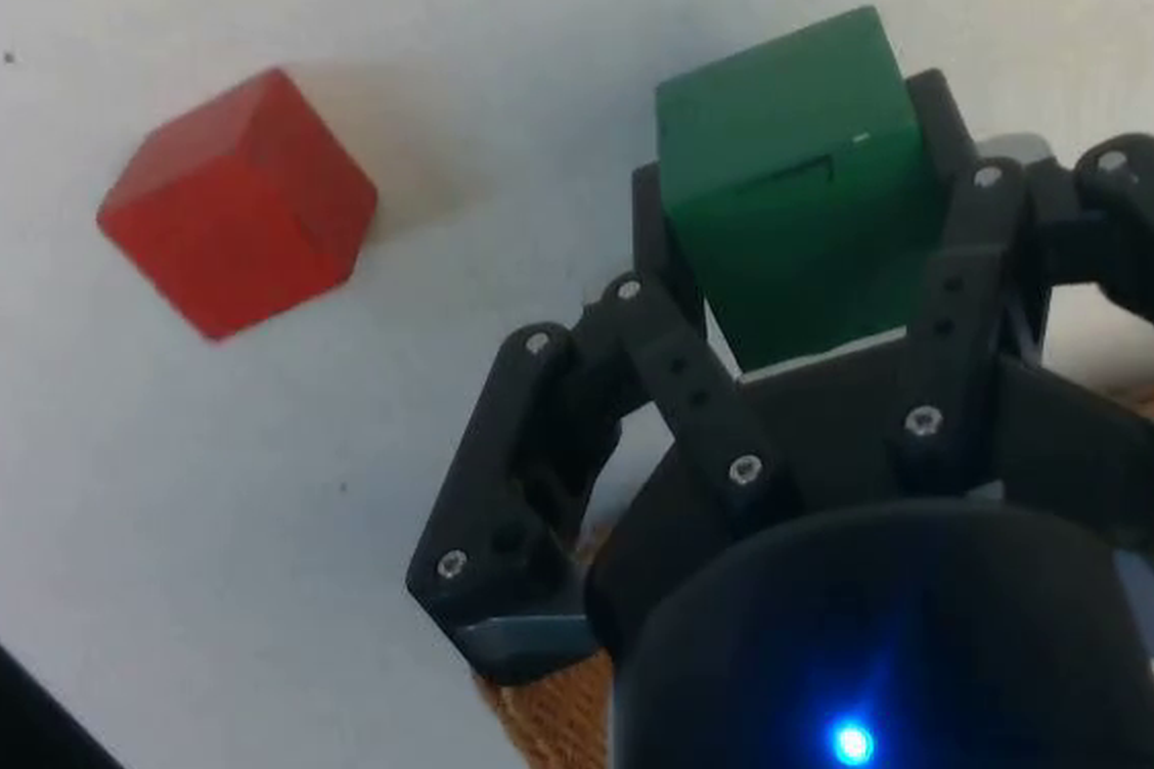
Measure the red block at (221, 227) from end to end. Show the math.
True size ≈ 6.5 cm
Edges: (153, 281), (335, 139)
Size in the image = √((335 - 153)² + (281 - 139)²) = 231 px
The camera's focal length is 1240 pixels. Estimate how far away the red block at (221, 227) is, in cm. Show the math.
Depth = focal length · true size / size in the image = 1240 · 6.5 / 231 = 34.9 cm
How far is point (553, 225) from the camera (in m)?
0.39
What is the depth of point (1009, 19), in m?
0.34
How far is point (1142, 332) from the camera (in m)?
0.41
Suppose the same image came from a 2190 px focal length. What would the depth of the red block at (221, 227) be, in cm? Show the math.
Depth = focal length · true size / size in the image = 2190 · 6.5 / 231 = 61.6 cm
